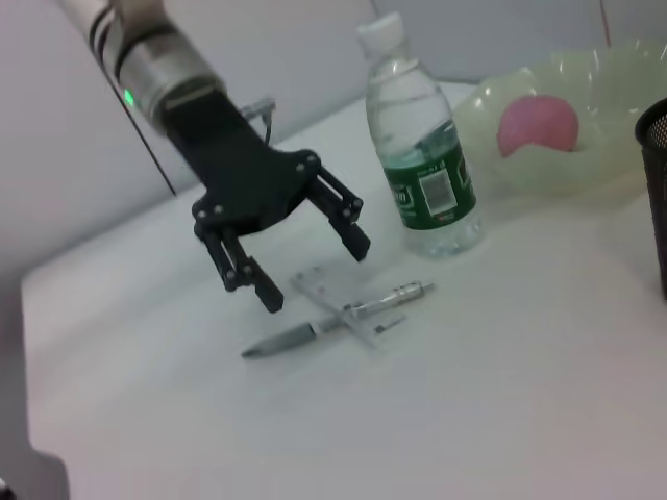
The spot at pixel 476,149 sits 56 centimetres from the camera.
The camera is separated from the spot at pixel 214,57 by 85 centimetres.
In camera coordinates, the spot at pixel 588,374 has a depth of 34 centimetres.
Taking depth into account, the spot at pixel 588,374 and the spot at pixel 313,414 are 16 centimetres apart.
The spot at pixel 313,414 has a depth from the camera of 38 centimetres.
